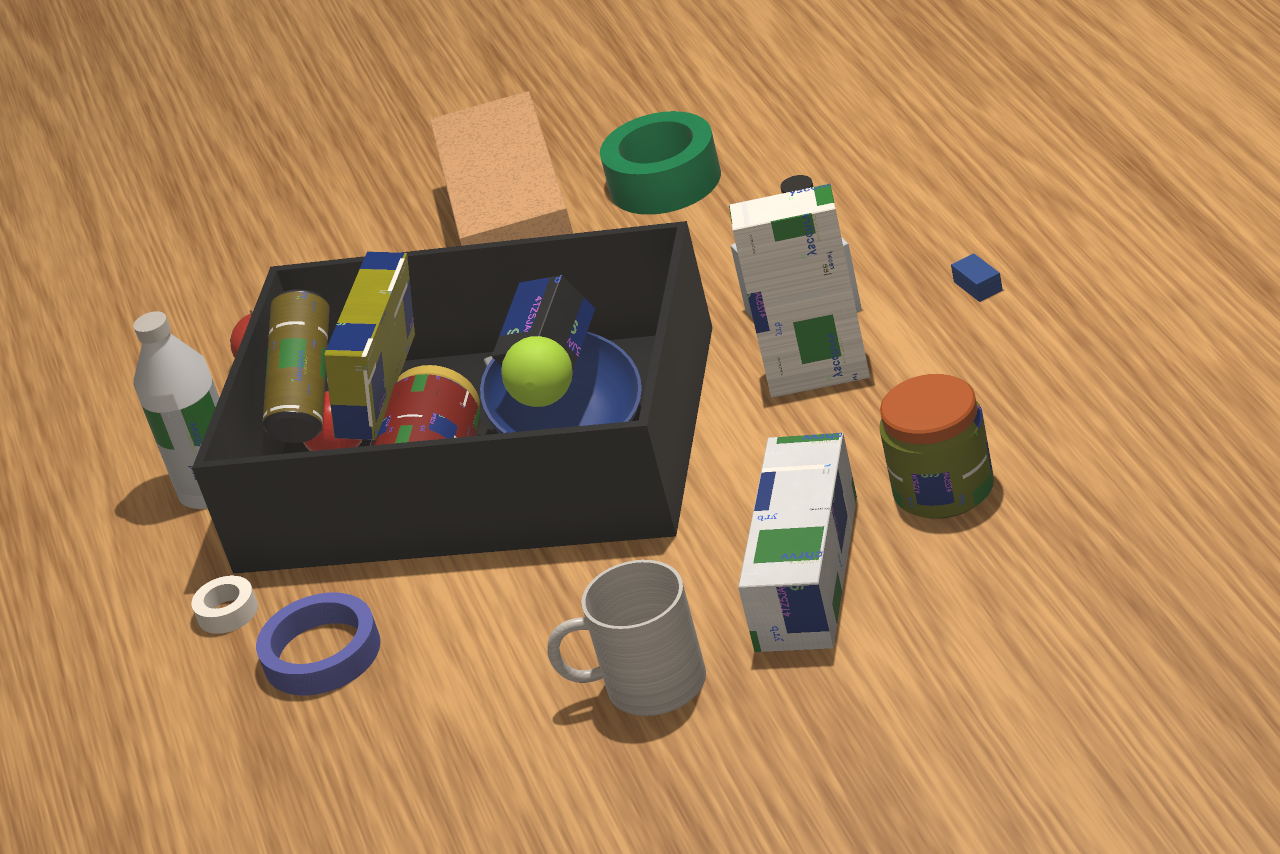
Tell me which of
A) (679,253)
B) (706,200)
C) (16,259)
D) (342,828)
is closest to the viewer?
(342,828)

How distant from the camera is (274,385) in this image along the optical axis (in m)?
2.526

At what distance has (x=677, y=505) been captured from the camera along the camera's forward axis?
2.425 metres

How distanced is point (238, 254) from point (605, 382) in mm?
541

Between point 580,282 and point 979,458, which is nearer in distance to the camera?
point 979,458

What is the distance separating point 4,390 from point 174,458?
1.120 ft

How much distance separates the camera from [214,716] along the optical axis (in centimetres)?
235.0

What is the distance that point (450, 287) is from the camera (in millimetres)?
2641

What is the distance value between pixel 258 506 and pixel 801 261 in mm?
513

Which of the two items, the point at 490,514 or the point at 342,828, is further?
the point at 490,514

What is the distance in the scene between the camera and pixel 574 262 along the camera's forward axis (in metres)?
2.606

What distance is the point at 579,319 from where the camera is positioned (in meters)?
2.527

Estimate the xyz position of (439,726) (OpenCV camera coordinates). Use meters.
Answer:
(-0.161, 0.240, 2.281)

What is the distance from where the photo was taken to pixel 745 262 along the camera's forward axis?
2449mm

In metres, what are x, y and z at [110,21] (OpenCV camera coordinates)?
(-0.636, -0.487, 3.417)

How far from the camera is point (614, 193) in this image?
2834 millimetres

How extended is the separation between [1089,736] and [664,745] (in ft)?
1.078
